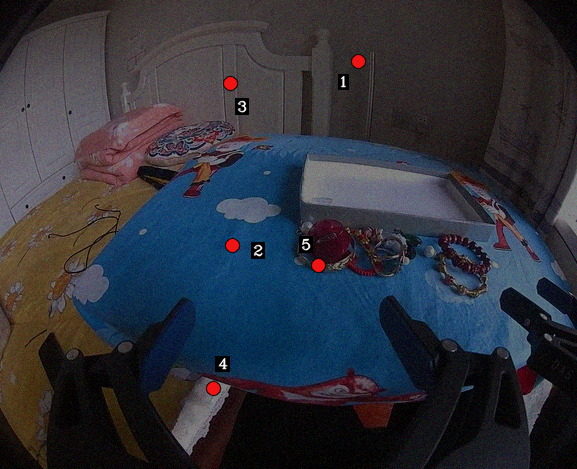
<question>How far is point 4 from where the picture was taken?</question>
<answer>I'd estimate 490 millimetres.</answer>
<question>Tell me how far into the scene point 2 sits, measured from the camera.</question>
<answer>I'd say 240 millimetres.</answer>
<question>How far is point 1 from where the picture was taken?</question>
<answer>It's 661 millimetres away.</answer>
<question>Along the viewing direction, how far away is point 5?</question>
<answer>Estimated at 208 millimetres.</answer>
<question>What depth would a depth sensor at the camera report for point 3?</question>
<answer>Roughly 863 millimetres.</answer>
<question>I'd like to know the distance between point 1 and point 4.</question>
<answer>I get 1249 millimetres.</answer>
